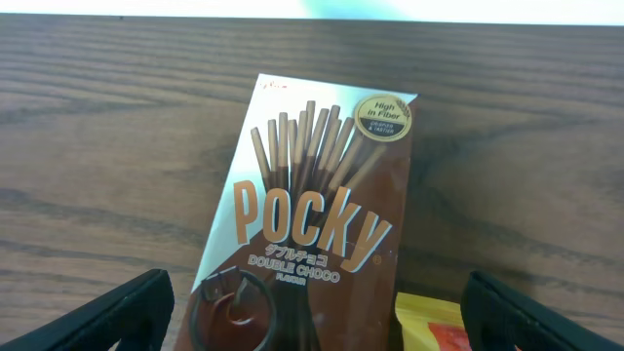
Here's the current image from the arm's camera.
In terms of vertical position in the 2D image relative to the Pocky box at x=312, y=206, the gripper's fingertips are further down.
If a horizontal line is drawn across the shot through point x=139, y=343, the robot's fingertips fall above it.
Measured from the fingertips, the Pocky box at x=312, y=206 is 4 cm away.
